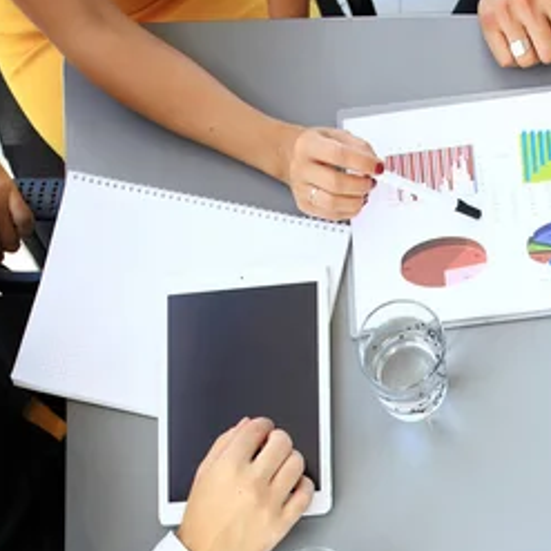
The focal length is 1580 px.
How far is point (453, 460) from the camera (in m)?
1.45
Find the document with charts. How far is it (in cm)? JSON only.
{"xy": [520, 199], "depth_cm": 150.6}
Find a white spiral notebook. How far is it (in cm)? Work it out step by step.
Location: (139, 275)
Edges: (14, 369), (344, 226)
Size in pixels = sqrt((344 - 14)**2 + (369 - 226)**2) = 360 px
Actual size ~ 34.3 cm
Depth = focal length * actual size / size in pixels = 1580 * 34.3 / 360 = 150.5 cm
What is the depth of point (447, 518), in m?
1.44
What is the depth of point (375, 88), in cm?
155.2
